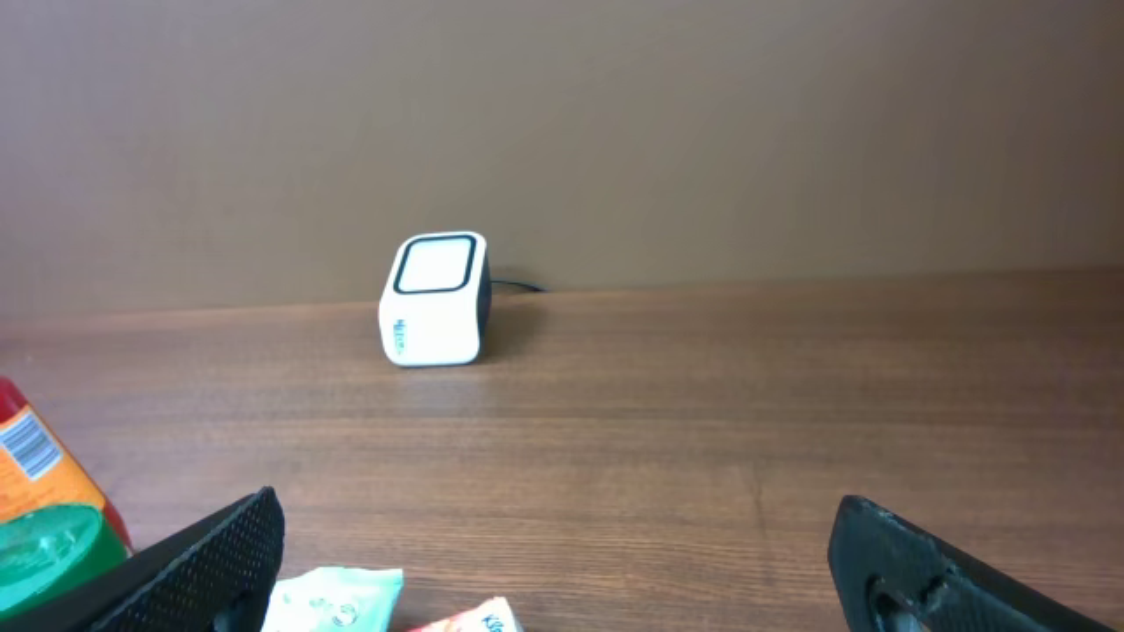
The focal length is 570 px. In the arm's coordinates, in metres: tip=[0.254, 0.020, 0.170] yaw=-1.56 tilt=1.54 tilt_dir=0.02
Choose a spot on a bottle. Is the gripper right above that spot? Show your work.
Bottle: at (44, 480)
Going straight down, the gripper lands: below the image
Error right in the image: about -0.268 m
Error up in the image: about 0.144 m
Image right, in the arm's axes = (cos(yaw), sin(yaw)) = (cos(-1.56), sin(-1.56)) = (0.011, -1.000)
Image up, in the arm's axes = (-sin(yaw), cos(yaw)) = (1.000, 0.011)
Move = error right * image right + error up * image up = -0.268 * (0.011, -1.000) + 0.144 * (1.000, 0.011) = (0.141, 0.270) m
New position = tip + move = (0.254, 0.020) + (0.141, 0.270) = (0.395, 0.290) m
Distance to move = sqrt(0.141^2 + 0.270^2) = 0.305 m
Lined up (within 0.02 m)? 0.305 >= 0.02, so no
